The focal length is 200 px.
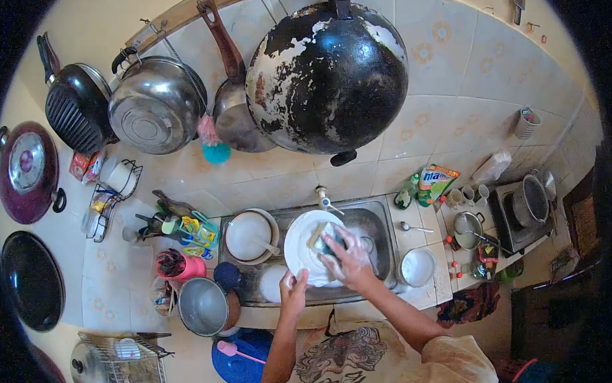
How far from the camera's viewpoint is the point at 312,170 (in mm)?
621

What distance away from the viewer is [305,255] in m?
0.47

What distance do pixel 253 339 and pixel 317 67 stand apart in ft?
3.98

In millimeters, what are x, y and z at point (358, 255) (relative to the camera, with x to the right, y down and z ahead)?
(126, 153, 455)

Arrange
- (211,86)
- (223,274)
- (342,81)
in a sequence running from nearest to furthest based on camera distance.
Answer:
1. (342,81)
2. (211,86)
3. (223,274)

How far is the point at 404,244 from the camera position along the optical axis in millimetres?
707

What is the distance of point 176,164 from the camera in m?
0.54

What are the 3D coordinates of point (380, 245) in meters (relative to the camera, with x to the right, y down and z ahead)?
(0.350, 0.255, 0.885)

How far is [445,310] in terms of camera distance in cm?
110.6

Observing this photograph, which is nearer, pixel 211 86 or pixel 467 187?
pixel 211 86

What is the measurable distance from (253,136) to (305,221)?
0.809 ft

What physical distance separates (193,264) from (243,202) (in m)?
0.36

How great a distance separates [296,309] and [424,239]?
57.2 centimetres

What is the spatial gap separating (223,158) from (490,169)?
42.65 inches

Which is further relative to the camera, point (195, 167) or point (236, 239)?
point (236, 239)

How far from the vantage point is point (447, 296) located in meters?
0.56

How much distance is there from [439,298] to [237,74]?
0.93 meters

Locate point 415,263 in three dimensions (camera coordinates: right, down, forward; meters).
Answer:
(0.389, 0.253, 0.609)

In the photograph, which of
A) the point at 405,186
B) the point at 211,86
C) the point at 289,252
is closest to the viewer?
the point at 211,86

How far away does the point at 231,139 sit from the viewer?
0.37 meters

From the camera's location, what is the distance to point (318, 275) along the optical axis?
1.559 ft

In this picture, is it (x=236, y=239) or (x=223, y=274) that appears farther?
(x=236, y=239)

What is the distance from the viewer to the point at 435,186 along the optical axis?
2.233 ft
